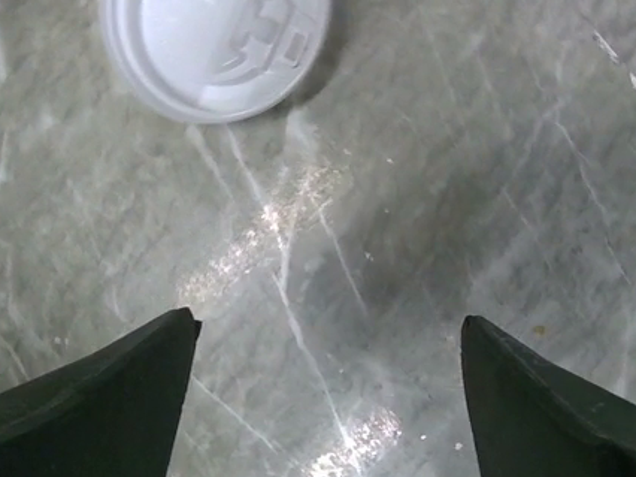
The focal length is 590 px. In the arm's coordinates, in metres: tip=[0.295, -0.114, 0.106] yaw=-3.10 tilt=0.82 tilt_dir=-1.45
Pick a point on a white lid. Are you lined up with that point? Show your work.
White lid: at (217, 0)
Where the gripper would land if it went straight down: (357, 285)
Gap right in the image ≈ -0.056 m
Gap up in the image ≈ 0.115 m
Image right, in the arm's axes = (cos(yaw), sin(yaw)) = (cos(-3.10), sin(-3.10)) = (-0.999, -0.042)
Image up, in the arm's axes = (-sin(yaw), cos(yaw)) = (0.042, -0.999)
Move = gap right × image right + gap up × image up = -0.056 × (-0.999, -0.042) + 0.115 × (0.042, -0.999) = (0.061, -0.113) m
Goal = tip + move = (0.295, -0.114) + (0.061, -0.113) = (0.356, -0.227) m
Distance to move = √(0.061² + (-0.113)²) = 0.128 m
Lined up (within 0.02 m)? 0.128 ≥ 0.02, so no
